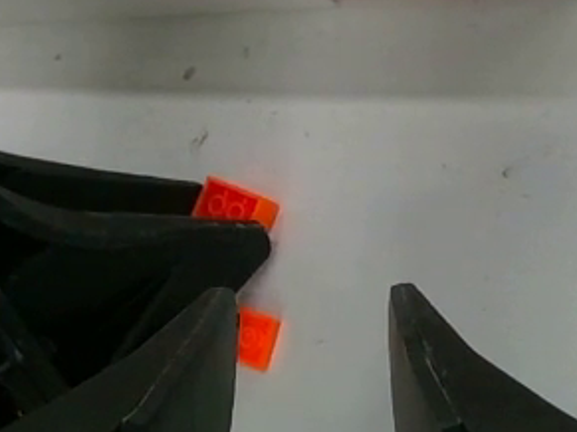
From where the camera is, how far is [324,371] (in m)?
0.23

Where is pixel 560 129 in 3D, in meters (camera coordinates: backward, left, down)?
(-0.209, -0.074, -0.024)

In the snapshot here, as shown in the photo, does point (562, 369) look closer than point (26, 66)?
Yes

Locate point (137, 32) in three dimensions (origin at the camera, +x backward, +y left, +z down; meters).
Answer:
(-0.299, 0.057, -0.070)

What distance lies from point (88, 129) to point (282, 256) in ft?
0.34

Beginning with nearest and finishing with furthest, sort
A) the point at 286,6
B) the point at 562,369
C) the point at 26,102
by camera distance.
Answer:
the point at 562,369 < the point at 286,6 < the point at 26,102

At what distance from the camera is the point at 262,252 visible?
0.24m

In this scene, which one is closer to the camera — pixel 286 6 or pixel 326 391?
pixel 326 391

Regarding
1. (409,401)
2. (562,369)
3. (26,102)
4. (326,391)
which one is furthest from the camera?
(26,102)

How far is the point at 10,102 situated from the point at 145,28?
0.237 feet

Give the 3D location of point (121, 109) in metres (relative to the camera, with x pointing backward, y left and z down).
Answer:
(-0.296, 0.062, -0.040)

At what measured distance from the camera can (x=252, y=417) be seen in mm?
241

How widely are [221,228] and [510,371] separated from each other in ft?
0.29

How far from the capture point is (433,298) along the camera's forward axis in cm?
21.8

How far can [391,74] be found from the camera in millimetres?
239

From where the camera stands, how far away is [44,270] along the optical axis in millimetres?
182

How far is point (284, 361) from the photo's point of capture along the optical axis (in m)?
0.24

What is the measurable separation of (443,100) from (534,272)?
58 mm

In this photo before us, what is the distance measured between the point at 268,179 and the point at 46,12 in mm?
124

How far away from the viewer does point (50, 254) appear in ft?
0.59

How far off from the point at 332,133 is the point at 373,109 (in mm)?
15

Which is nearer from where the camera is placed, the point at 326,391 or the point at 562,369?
the point at 562,369

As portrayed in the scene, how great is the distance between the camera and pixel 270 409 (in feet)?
0.78
